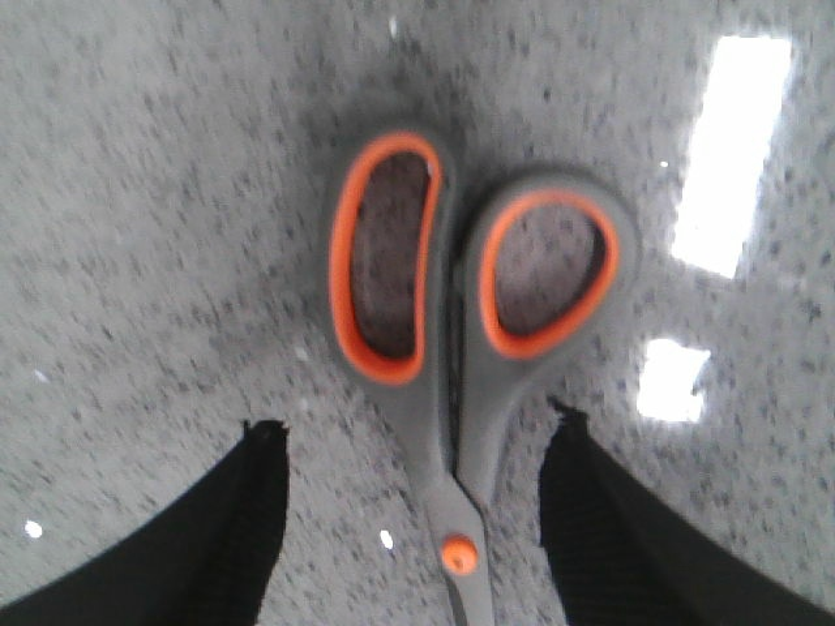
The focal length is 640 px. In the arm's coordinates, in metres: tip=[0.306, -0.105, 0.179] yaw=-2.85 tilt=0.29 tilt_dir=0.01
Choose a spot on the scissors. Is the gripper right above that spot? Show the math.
Scissors: pixel (465, 348)
Spot straight below the gripper: (470, 360)
Error right in the image ≈ -0.003 m
Error up in the image ≈ 0.002 m
Image right, in the arm's axes = (cos(yaw), sin(yaw)) = (cos(-2.85), sin(-2.85)) = (-0.958, -0.287)
Image up, in the arm's axes = (-sin(yaw), cos(yaw)) = (0.287, -0.958)
Move = error right × image right + error up × image up = -0.003 × (-0.958, -0.287) + 0.002 × (0.287, -0.958) = (0.003, -0.001) m
New position = tip + move = (0.306, -0.105) + (0.003, -0.001) = (0.309, -0.106) m
Distance to move = √(0.003² + (-0.001)²) = 0.003 m
Lined up (within 0.02 m)? 0.003 < 0.02, so yes
